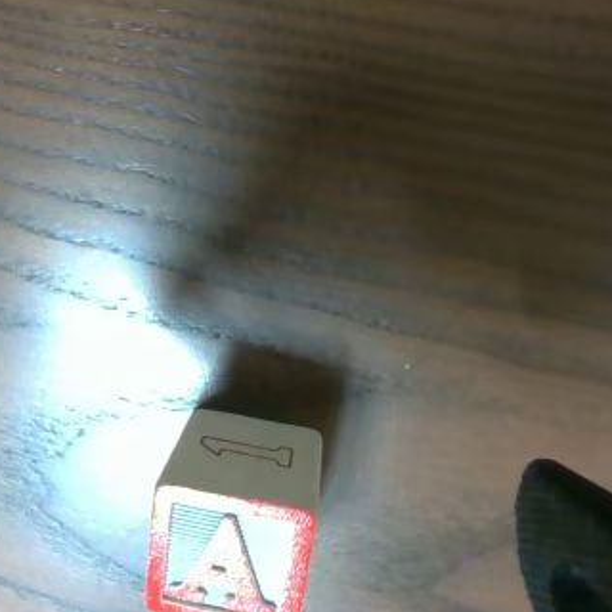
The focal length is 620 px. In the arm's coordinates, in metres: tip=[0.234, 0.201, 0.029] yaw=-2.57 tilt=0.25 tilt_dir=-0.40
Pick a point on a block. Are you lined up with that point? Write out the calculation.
Block: pixel (238, 490)
Spot straight below the gripper: (270, 400)
Offset right in the picture ≈ -0.003 m
Offset up in the picture ≈ -0.006 m
Picture right, in the arm's axes = (cos(yaw), sin(yaw)) = (cos(-2.57), sin(-2.57)) = (-0.841, -0.541)
Picture up, in the arm's axes = (-sin(yaw), cos(yaw)) = (0.541, -0.841)
Move = offset right × picture right + offset up × picture up = -0.003 × (-0.841, -0.541) + (-0.006) × (0.541, -0.841) = (-0.001, 0.007) m
Goal = tip + move = (0.234, 0.201) + (-0.001, 0.007) = (0.233, 0.208) m
Distance to move = √((-0.001)² + 0.007²) = 0.007 m
Lined up (within 0.02 m)? 0.007 < 0.02, so yes
